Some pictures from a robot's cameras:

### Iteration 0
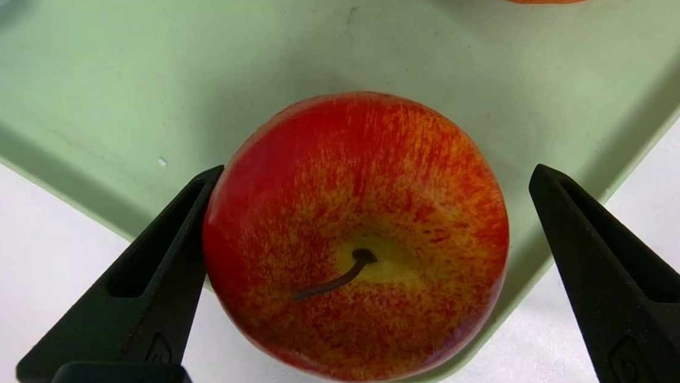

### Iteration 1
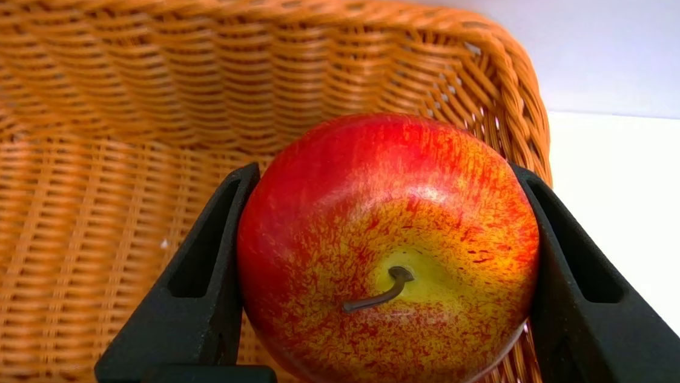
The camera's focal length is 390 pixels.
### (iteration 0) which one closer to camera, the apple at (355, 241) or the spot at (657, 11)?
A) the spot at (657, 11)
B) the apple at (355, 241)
B)

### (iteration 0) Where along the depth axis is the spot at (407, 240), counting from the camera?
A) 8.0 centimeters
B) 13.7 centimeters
A)


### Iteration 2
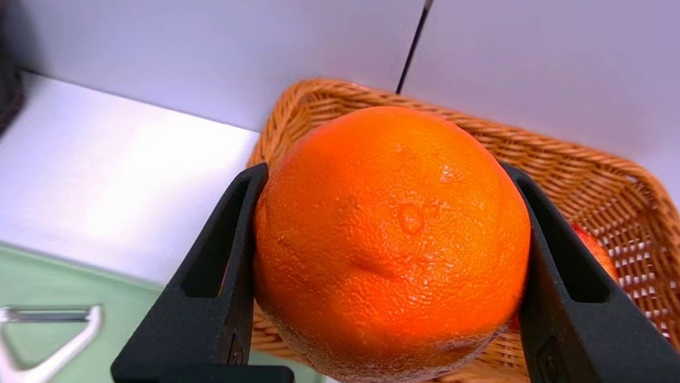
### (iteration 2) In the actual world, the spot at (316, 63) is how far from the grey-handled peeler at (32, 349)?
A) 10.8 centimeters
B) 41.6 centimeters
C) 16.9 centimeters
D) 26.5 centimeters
D)

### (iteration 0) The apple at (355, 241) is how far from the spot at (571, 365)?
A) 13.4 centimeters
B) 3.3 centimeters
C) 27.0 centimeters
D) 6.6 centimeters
A)

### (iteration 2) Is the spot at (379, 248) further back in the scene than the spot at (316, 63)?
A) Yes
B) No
B)

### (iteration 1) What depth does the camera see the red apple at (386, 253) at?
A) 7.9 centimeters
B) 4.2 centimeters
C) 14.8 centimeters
A)

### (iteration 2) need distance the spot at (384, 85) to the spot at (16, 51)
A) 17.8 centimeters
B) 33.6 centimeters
B)

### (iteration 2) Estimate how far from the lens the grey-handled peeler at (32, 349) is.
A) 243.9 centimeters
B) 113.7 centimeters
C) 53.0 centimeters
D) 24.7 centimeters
D)

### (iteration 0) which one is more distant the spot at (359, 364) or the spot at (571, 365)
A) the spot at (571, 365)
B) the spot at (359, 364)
A)

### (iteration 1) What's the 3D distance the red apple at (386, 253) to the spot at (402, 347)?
2.1 centimeters.

